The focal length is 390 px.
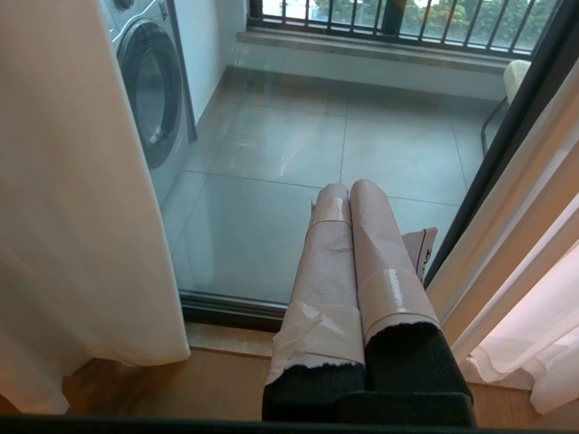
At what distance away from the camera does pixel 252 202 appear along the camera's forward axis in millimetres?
1369

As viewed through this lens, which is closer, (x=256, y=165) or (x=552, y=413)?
(x=552, y=413)

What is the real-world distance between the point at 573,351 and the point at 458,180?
28.88 inches

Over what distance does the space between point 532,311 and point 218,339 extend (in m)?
0.767

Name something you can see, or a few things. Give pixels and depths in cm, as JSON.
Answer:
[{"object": "wooden floor", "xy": [220, 385], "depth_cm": 99.5}]

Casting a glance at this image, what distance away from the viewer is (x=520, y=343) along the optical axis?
0.881 metres

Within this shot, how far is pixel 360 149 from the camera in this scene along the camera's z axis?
5.030 feet

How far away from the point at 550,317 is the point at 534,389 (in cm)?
27.3

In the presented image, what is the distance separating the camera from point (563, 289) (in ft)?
2.377

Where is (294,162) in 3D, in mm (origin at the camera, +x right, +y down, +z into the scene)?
(21, -211, 1514)

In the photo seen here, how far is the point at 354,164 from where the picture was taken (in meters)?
1.501

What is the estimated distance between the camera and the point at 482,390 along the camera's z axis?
99.3 cm

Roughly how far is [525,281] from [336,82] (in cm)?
100.8

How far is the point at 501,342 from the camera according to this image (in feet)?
2.989

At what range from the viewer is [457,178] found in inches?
55.40

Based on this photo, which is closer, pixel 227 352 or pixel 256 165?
pixel 227 352

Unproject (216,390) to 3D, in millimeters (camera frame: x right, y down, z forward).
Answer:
(-182, 436, 989)
